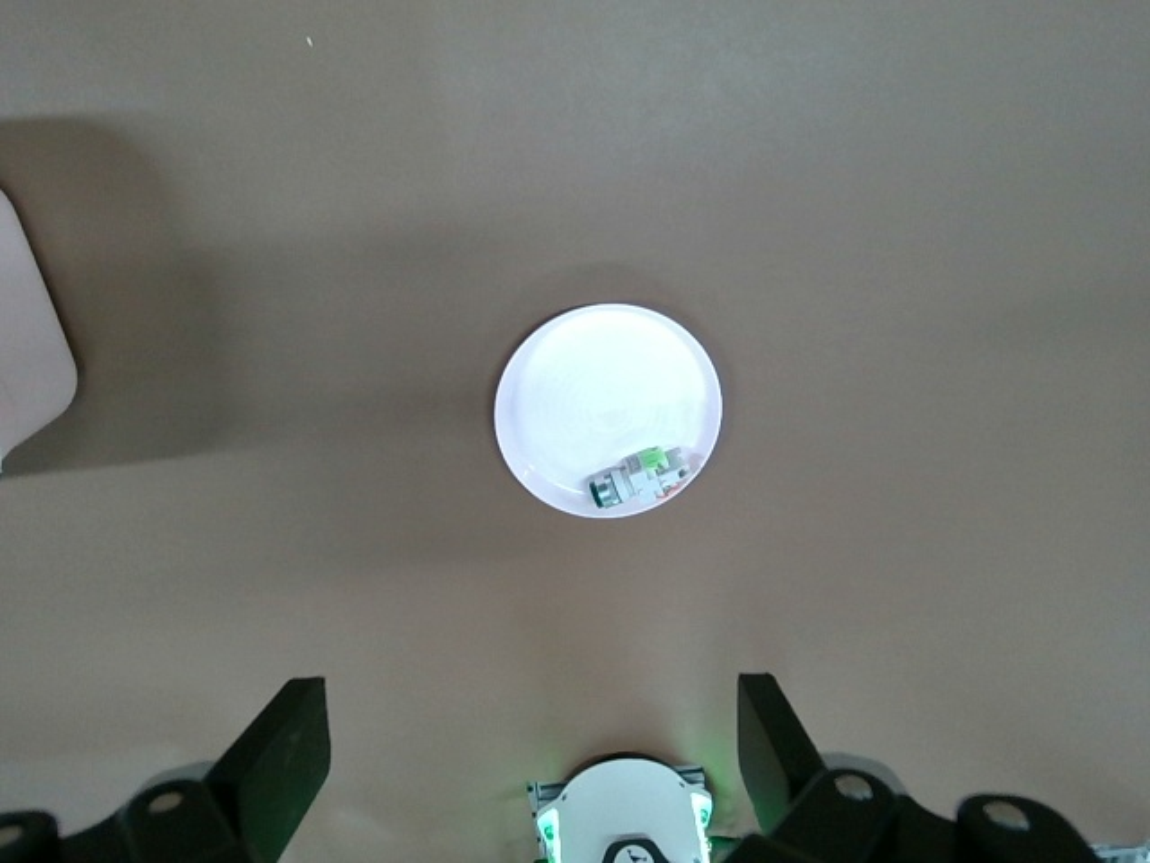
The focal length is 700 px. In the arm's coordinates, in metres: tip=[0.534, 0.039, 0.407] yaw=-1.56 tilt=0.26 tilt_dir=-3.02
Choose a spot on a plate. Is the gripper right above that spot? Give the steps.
Plate: pixel (608, 382)
Where the gripper would land: (543, 317)
Gap right in the picture ≈ 0.051 m
Gap up in the picture ≈ -0.053 m
Picture right, in the arm's axes = (cos(yaw), sin(yaw)) = (cos(-1.56), sin(-1.56)) = (0.011, -1.000)
Picture up, in the arm's axes = (-sin(yaw), cos(yaw)) = (1.000, 0.011)
Move = gap right * picture right + gap up * picture up = 0.051 * (0.011, -1.000) + (-0.053) * (1.000, 0.011) = (-0.052, -0.052) m
Goal = tip + move = (0.534, 0.039) + (-0.052, -0.052) = (0.482, -0.013) m
Distance to move = sqrt((-0.052)^2 + (-0.052)^2) = 0.074 m
Lined up (within 0.02 m)? 0.074 >= 0.02, so no
